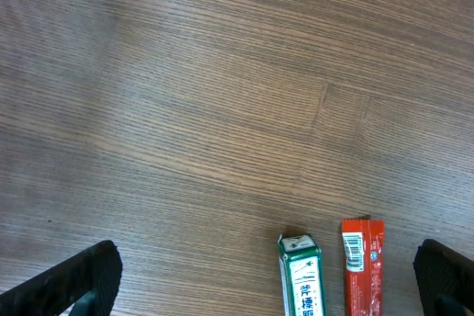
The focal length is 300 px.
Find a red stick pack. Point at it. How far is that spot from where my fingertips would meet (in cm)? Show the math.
Where the fingertips would meet: at (266, 257), depth: about 9.5 cm
Red stick pack: at (362, 230), depth: about 24.7 cm
Ahead = object depth - fingertip depth = 24.7 - 9.5 = 15.2 cm
Right of the fingertips: about 7.8 cm
Down from the fingertips: about 3.2 cm
Straight-line distance = sqrt(ahead^2 + right^2 + down^2) = sqrt(15.2^2 + 7.8^2 + 3.2^2) = 17.4 cm
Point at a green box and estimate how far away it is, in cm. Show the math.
Position in the image: (300, 254)
Edges: (282, 277), (322, 274)
Span in pixels = sqrt((322 - 282)^2 + (277 - 274)^2) = 40 px
Actual span: about 3.1 cm
Distance = focal length * actual span / span in pixels = 300 * 3.1 / 40 = 23.2 cm
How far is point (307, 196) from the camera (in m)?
0.246
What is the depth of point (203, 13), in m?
0.222
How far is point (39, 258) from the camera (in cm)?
22.9
